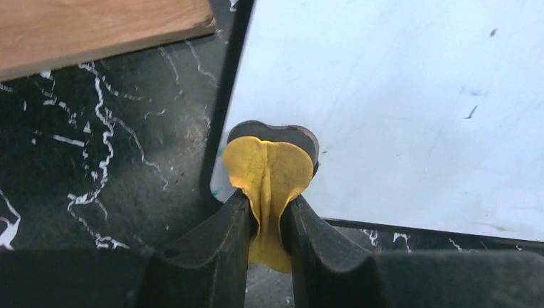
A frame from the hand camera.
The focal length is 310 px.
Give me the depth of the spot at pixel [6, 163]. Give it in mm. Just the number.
177
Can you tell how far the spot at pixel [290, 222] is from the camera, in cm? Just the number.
11.8
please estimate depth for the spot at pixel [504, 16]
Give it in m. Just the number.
0.106
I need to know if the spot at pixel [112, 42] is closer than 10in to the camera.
Yes
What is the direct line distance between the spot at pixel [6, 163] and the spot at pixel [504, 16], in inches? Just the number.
9.8
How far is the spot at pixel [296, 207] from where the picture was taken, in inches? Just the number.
4.6
